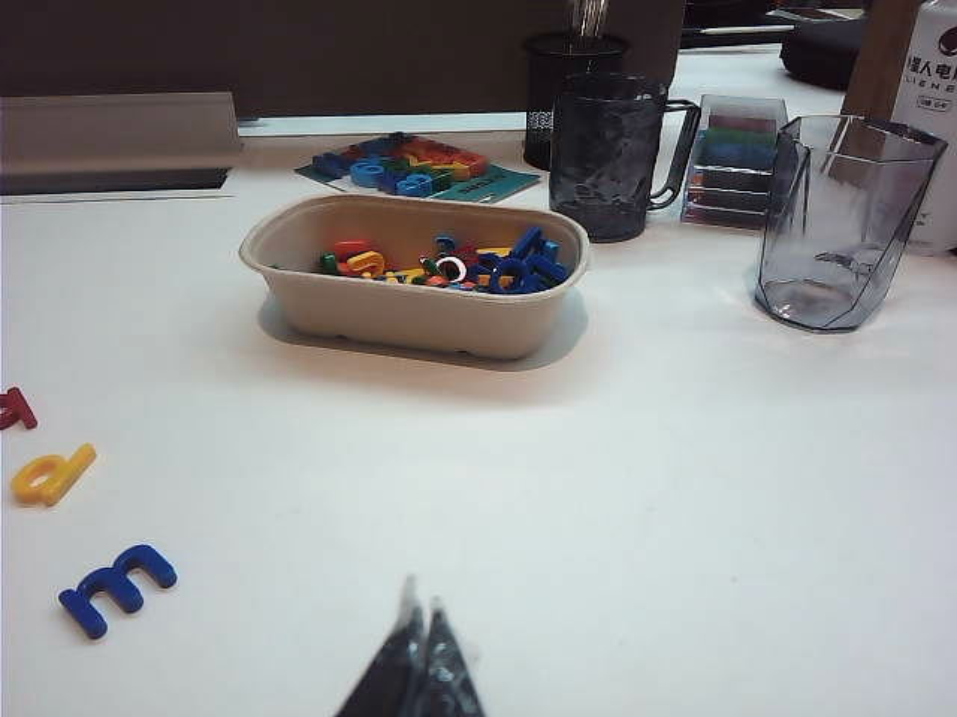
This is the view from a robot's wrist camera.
How far does the white container at pixel 364,309 extend at its longest? around 6.7 inches
